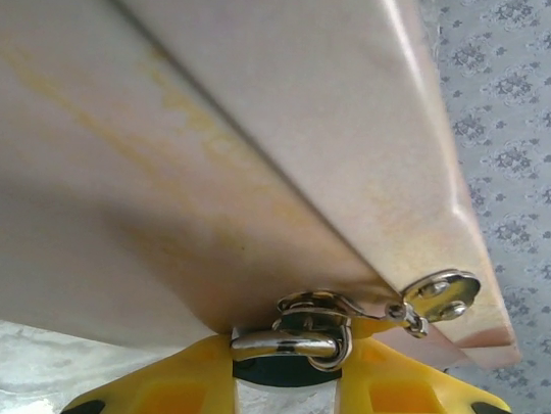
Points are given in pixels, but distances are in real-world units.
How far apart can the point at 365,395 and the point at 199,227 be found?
0.126 ft

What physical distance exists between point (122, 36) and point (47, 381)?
5.90 inches

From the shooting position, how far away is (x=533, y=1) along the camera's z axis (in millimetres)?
602

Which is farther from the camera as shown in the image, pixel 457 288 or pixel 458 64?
pixel 458 64

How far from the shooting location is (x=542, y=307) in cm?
60.8

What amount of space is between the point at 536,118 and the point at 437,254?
67.0 cm

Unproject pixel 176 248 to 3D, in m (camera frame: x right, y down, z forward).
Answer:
(-0.018, 0.008, 0.072)

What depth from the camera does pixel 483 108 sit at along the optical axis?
64.7cm

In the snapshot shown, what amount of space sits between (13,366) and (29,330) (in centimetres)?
1.2

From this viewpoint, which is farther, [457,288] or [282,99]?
[457,288]

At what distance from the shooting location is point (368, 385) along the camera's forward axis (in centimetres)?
6.7

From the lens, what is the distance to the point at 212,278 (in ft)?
0.262

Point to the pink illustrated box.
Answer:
[205,148]

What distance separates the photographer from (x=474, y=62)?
0.651 m

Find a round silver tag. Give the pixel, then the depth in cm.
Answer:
(441, 293), 7.4 cm

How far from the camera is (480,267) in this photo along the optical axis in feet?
0.235

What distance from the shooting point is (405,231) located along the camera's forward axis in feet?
0.208

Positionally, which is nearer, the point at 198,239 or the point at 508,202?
the point at 198,239

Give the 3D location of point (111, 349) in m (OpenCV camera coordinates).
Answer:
(-0.069, 0.059, 0.167)
